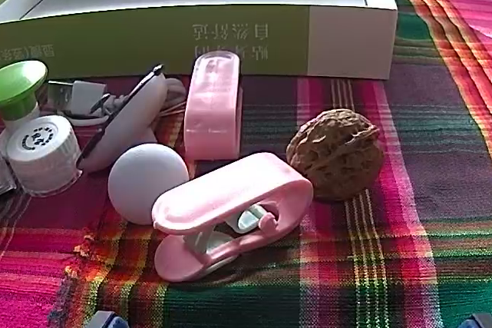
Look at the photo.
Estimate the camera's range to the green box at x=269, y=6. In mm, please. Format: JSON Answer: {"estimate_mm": 184}
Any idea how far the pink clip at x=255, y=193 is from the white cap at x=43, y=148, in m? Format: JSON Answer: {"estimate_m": 0.081}
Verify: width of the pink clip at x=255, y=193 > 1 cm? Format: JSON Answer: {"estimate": true}
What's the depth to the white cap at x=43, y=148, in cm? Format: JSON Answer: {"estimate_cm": 14.9}
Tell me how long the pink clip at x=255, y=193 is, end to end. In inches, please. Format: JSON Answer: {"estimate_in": 1.8}
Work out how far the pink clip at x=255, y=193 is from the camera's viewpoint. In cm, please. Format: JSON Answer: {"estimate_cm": 12.7}
